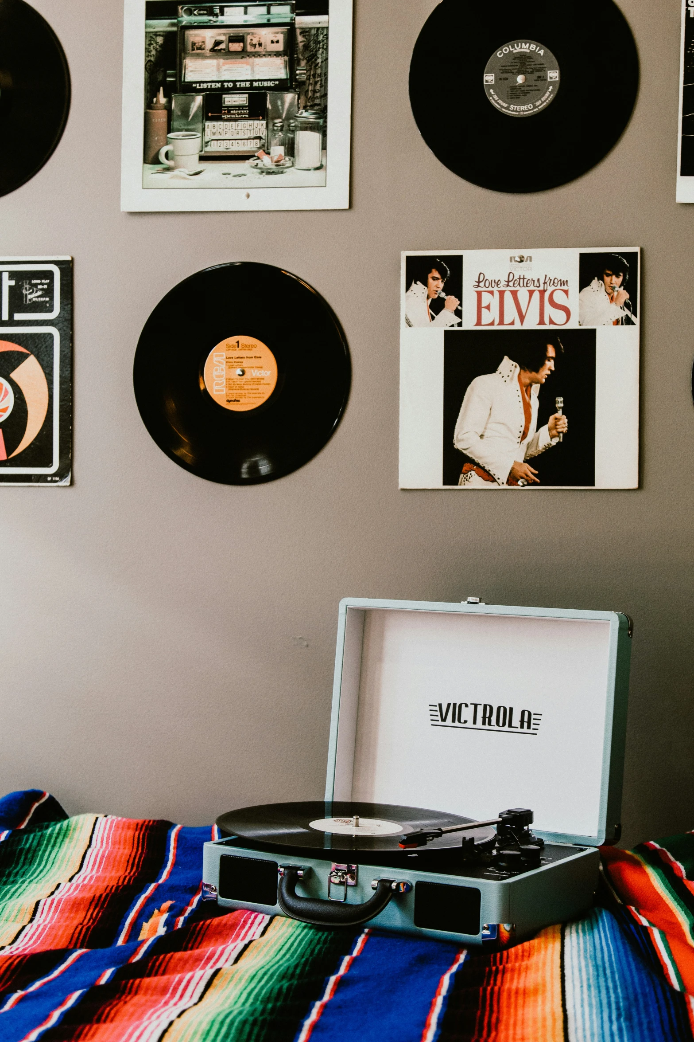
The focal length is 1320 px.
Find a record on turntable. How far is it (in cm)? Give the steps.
Pixel: (354, 828)
Endpoints: (216, 821), (495, 834)
Size in the image = √((495 − 216)² + (834 − 821)²) = 279 px
True size ≈ 29.6 cm
Depth = focal length × true size / size in the image = 1320 × 29.6 / 279 = 140.0 cm
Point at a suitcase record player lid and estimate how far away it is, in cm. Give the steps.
Pixel: (482, 713)
Endpoints: (334, 688), (623, 736)
Size in the image = √((623 − 334)² + (736 − 688)²) = 293 px
True size ≈ 34.5 cm
Depth = focal length × true size / size in the image = 1320 × 34.5 / 293 = 155.4 cm
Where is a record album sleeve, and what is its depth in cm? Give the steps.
Pixel: (520, 368)
Endpoints: (418, 487), (624, 247)
Size in the image = √((624 − 418)² + (487 − 247)²) = 316 px
True size ≈ 41.0 cm
Depth = focal length × true size / size in the image = 1320 × 41.0 / 316 = 171.3 cm
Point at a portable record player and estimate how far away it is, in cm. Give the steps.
Pixel: (456, 757)
Endpoints: (228, 908), (630, 632)
Size in the image = √((630 − 228)² + (908 − 632)²) = 488 px
True size ≈ 55.6 cm
Depth = focal length × true size / size in the image = 1320 × 55.6 / 488 = 150.4 cm
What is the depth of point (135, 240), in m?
1.788
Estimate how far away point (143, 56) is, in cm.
177.4
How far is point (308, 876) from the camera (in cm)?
135.4
